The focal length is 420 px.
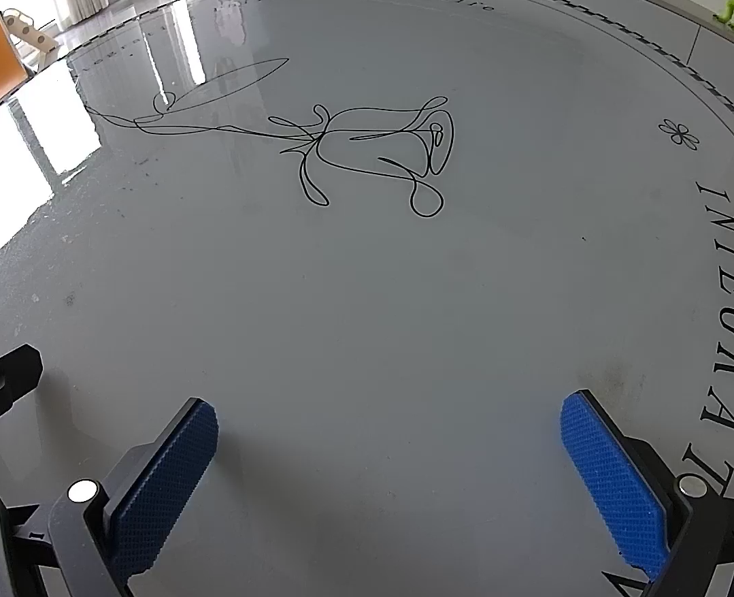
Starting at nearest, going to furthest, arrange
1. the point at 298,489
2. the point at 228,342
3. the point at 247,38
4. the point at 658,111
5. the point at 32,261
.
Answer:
1. the point at 298,489
2. the point at 228,342
3. the point at 32,261
4. the point at 658,111
5. the point at 247,38

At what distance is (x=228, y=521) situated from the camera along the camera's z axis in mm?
99

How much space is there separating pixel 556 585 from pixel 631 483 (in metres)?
0.044

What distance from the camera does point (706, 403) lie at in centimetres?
10.6

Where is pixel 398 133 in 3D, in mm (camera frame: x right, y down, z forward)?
(15, -79, 189)

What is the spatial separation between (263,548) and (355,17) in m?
0.360

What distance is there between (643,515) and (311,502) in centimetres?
8.2

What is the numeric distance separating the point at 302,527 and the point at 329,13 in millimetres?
371

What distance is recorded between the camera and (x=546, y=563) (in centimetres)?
8.8

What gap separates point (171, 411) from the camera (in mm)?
118

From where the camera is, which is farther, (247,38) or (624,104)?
(247,38)

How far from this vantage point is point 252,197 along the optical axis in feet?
0.553

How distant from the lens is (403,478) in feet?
0.346

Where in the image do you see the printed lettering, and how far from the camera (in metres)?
(733,313), 0.124 metres

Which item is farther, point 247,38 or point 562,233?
point 247,38

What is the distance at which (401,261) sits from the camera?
14.6 centimetres

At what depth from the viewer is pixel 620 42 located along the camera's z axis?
275mm

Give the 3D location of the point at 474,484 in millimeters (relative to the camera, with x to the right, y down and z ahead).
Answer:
(29, 51, 103)
